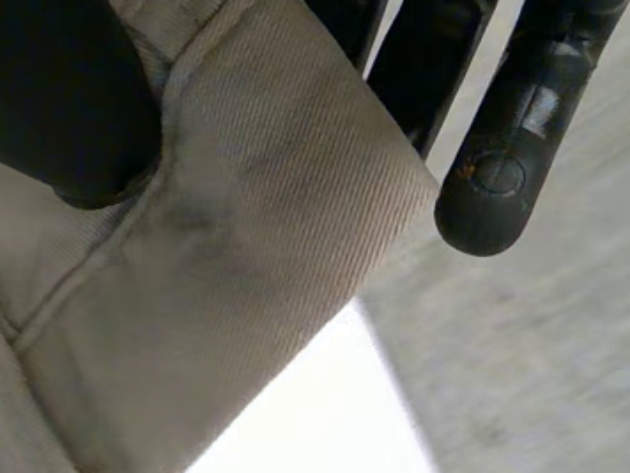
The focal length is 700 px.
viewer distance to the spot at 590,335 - 0.660 meters
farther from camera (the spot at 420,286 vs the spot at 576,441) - the spot at 420,286
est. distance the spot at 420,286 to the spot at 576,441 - 0.212 meters
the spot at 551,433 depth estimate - 0.671 meters
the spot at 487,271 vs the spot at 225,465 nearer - the spot at 225,465
